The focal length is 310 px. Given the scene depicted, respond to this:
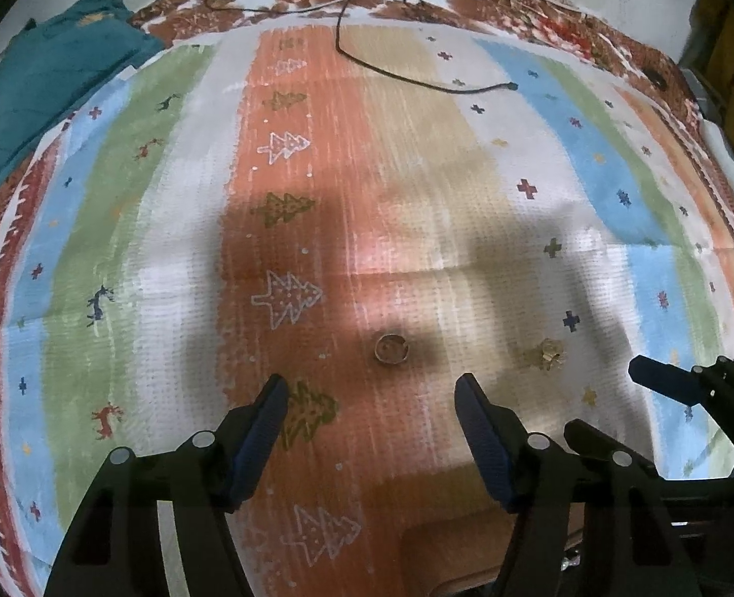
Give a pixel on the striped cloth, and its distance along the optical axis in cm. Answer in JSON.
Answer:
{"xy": [418, 181], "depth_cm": 21.7}

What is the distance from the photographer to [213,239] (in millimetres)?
186

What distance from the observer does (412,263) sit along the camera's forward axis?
7.64 inches

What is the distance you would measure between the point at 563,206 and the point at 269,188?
23.8cm

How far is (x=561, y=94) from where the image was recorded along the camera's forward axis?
1.002 feet

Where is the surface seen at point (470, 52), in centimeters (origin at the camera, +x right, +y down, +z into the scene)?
(14.1, -34.1, 31.4)

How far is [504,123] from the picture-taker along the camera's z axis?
255 millimetres

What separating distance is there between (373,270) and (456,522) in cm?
16.1

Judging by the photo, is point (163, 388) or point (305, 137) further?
point (305, 137)

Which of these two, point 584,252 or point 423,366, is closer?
point 423,366

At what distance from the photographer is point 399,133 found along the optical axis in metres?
0.236

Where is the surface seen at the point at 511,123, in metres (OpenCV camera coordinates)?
(0.147, -0.179, 0.257)

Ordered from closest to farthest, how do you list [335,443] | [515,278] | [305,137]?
[335,443]
[515,278]
[305,137]

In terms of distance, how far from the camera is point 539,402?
0.552 ft

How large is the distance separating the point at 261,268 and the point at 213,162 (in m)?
0.112

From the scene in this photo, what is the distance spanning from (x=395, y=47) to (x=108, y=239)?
376 mm

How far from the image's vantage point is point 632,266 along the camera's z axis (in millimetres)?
201

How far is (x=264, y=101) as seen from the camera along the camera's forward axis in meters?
0.242

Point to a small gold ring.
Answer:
(391, 348)
